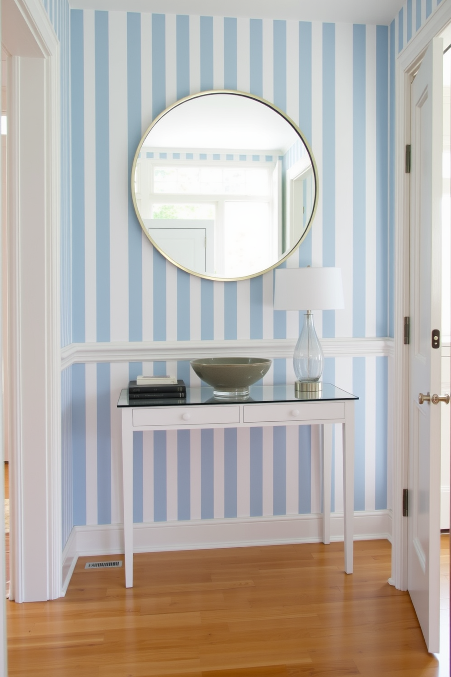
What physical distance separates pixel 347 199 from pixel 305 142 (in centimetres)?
36

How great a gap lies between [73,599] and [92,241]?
162 centimetres

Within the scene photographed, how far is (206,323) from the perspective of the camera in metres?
2.91

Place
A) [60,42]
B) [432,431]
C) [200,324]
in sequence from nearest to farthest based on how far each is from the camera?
[432,431] → [60,42] → [200,324]

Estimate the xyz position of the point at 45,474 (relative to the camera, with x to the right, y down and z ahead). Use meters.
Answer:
(-0.74, 0.56, 2.37)

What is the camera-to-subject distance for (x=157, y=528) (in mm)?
2885

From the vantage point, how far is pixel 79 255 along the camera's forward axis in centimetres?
280

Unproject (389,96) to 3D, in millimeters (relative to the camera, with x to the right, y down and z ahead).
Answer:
(837, -1231, 2930)

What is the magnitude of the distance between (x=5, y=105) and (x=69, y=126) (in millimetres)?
1619

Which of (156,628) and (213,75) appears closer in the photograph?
(156,628)

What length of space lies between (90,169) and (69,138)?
0.17 metres

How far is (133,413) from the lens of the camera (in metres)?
2.45

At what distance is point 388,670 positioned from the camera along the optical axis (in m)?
1.91

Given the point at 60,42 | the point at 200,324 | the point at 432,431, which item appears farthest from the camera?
the point at 200,324

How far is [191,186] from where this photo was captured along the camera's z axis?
2.83m

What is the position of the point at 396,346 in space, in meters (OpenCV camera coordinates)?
(0.76, 0.04, 2.56)

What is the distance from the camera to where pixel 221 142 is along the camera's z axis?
285cm

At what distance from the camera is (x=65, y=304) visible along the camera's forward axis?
8.62ft

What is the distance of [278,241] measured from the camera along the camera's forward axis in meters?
2.90

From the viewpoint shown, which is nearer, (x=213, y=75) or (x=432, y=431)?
(x=432, y=431)

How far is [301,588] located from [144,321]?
142 centimetres

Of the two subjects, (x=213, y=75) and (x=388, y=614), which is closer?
(x=388, y=614)

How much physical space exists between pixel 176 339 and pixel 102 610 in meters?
1.26
